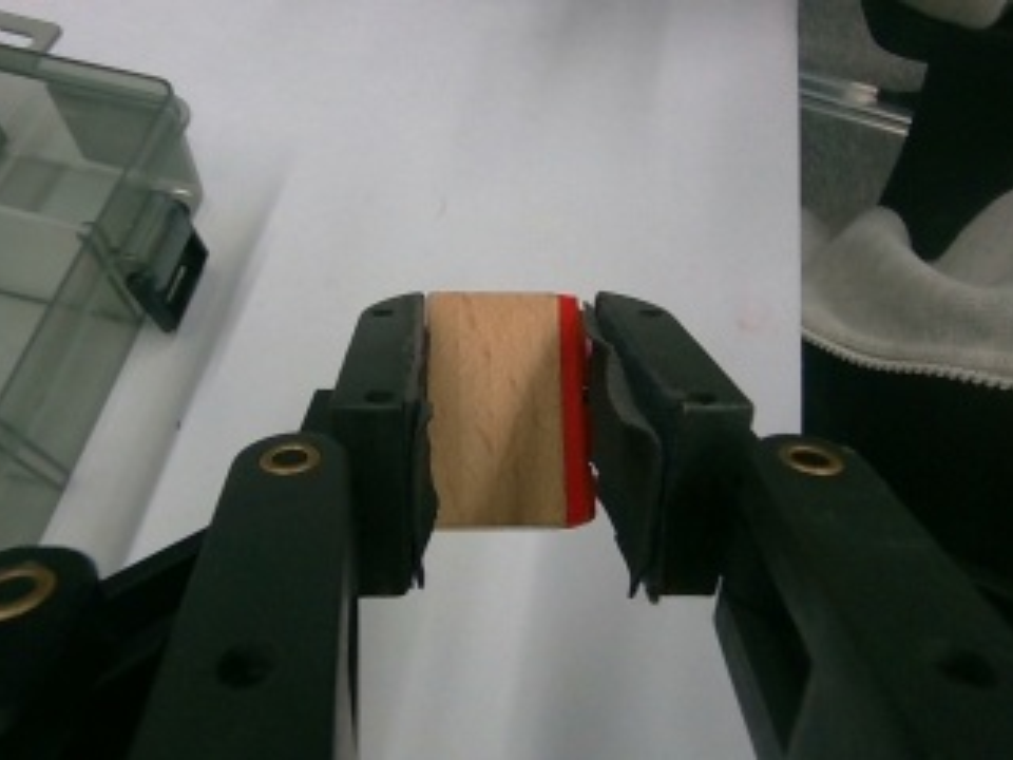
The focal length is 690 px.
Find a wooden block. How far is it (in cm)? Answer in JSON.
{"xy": [504, 337], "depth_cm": 9.6}
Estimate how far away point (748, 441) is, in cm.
7.9
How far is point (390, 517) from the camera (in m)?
0.08
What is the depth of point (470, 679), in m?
0.16
